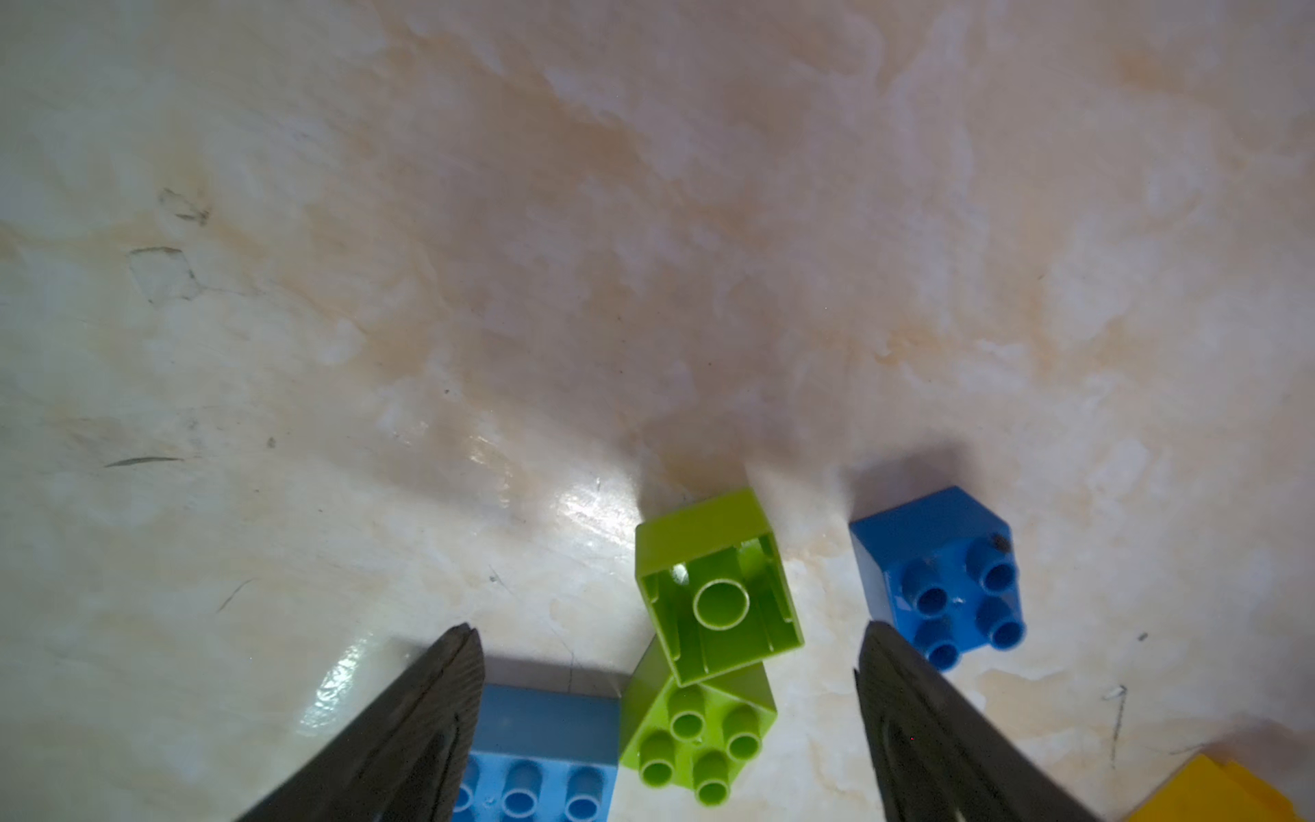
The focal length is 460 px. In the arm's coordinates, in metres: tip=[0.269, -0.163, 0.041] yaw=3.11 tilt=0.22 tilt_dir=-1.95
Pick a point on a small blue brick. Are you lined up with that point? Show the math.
Small blue brick: at (940, 575)
Going straight down, the gripper lands at: (659, 618)
Offset right in the image ≈ 0.068 m
Offset up in the image ≈ 0.004 m
Image right, in the arm's axes = (cos(yaw), sin(yaw)) = (cos(3.11), sin(3.11)) = (-1.000, 0.032)
Image up, in the arm's axes = (-sin(yaw), cos(yaw)) = (-0.032, -1.000)
Move = offset right × image right + offset up × image up = 0.068 × (-1.000, 0.032) + 0.004 × (-0.032, -1.000) = (-0.068, -0.002) m
Goal = tip + move = (0.269, -0.163) + (-0.068, -0.002) = (0.201, -0.165) m
Length of the move = √((-0.068)² + (-0.002)²) = 0.068 m
Lined up (within 0.02 m)? 0.068 ≥ 0.02, so no
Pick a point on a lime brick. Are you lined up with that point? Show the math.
Lime brick: at (719, 592)
Going straight down, the gripper lands at: (659, 618)
Offset right in the image ≈ 0.014 m
Offset up in the image ≈ 0.001 m
Image right, in the arm's axes = (cos(yaw), sin(yaw)) = (cos(3.11), sin(3.11)) = (-1.000, 0.032)
Image up, in the arm's axes = (-sin(yaw), cos(yaw)) = (-0.032, -1.000)
Move = offset right × image right + offset up × image up = 0.014 × (-1.000, 0.032) + 0.001 × (-0.032, -1.000) = (-0.014, -0.001) m
Goal = tip + move = (0.269, -0.163) + (-0.014, -0.001) = (0.255, -0.164) m
Length of the move = √((-0.014)² + (-0.001)²) = 0.014 m
Lined up (within 0.02 m)? 0.014 < 0.02, so yes
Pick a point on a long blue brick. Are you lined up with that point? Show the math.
Long blue brick: at (542, 762)
Going straight down, the gripper lands at: (659, 618)
Offset right in the image ≈ -0.032 m
Offset up in the image ≈ -0.044 m
Image right, in the arm's axes = (cos(yaw), sin(yaw)) = (cos(3.11), sin(3.11)) = (-1.000, 0.032)
Image up, in the arm's axes = (-sin(yaw), cos(yaw)) = (-0.032, -1.000)
Move = offset right × image right + offset up × image up = -0.032 × (-1.000, 0.032) + (-0.044) × (-0.032, -1.000) = (0.033, 0.043) m
Goal = tip + move = (0.269, -0.163) + (0.033, 0.043) = (0.302, -0.120) m
Length of the move = √(0.033² + 0.043²) = 0.054 m
Lined up (within 0.02 m)? 0.054 ≥ 0.02, so no
